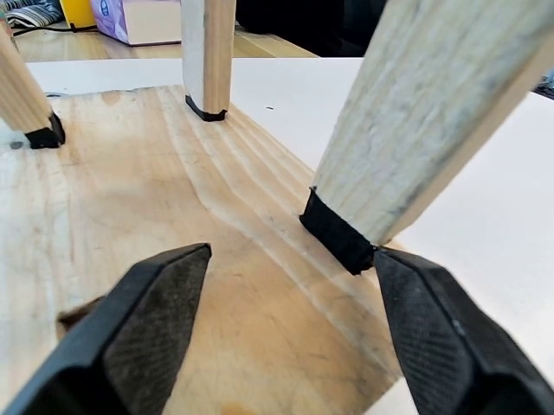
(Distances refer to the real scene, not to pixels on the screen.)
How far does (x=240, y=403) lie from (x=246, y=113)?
0.223 metres

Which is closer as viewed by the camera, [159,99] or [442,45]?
[442,45]

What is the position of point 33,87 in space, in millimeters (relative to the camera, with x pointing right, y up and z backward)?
(-145, 81, -149)

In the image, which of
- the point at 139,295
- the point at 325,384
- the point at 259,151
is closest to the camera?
the point at 139,295

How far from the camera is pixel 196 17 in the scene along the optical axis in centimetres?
17.6

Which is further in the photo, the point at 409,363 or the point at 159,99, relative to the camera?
the point at 159,99

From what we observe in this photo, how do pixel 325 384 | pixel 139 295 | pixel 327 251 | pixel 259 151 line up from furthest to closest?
pixel 259 151, pixel 327 251, pixel 325 384, pixel 139 295

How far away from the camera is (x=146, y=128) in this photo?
0.175 meters

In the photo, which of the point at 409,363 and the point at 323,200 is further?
the point at 323,200

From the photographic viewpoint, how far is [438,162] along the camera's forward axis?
7.7 centimetres

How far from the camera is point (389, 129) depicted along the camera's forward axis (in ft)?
0.279

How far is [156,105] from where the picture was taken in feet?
0.651

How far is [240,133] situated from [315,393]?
182 mm

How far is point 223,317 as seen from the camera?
93mm

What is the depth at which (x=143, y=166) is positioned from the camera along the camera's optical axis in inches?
5.76

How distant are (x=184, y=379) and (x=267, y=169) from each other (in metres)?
0.127

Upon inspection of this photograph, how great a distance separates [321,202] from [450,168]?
0.058m

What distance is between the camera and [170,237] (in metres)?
0.113

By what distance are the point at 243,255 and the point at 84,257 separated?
0.061 metres

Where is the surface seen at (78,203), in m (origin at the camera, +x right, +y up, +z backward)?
(-0.096, 0.011, -0.122)

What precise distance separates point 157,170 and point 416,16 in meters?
0.132

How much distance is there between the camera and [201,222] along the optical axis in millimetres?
121

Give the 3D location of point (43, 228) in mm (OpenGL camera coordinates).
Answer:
(-101, 0, -110)
